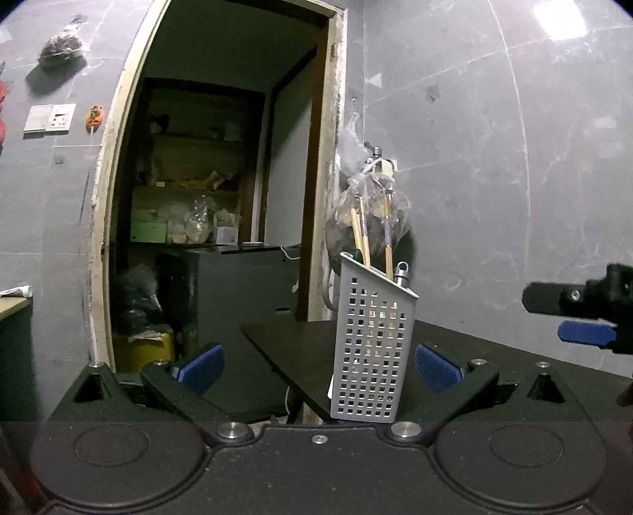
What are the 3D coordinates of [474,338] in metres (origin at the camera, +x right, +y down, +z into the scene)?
(0.362, 0.154, 0.618)

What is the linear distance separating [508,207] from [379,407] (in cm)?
54.4

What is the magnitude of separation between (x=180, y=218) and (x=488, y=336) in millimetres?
1963

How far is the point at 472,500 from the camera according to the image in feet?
0.114

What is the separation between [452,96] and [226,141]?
1741 millimetres

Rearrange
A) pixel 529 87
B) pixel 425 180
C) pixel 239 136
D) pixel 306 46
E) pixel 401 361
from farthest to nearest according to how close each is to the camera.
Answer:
pixel 239 136 > pixel 306 46 > pixel 425 180 > pixel 529 87 > pixel 401 361

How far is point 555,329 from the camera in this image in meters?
0.461

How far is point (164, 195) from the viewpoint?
1808 millimetres

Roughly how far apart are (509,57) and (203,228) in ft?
6.579

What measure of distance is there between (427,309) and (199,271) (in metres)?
0.871

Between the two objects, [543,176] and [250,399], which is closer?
[543,176]

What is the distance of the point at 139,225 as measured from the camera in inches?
65.00

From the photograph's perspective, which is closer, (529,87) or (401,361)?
(401,361)

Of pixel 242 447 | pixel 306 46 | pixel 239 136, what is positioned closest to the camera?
pixel 242 447

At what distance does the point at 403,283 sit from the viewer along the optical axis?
0.334 m

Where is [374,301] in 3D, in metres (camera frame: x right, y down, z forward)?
(0.051, 0.027, 0.278)

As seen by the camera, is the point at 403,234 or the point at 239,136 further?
the point at 239,136

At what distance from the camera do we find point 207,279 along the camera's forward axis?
3.806 ft

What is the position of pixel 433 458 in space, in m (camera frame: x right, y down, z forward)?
(0.023, 0.037, 0.048)

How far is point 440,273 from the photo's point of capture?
29.25 inches

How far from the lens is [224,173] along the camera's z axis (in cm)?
200.5

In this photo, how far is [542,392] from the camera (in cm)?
7.3
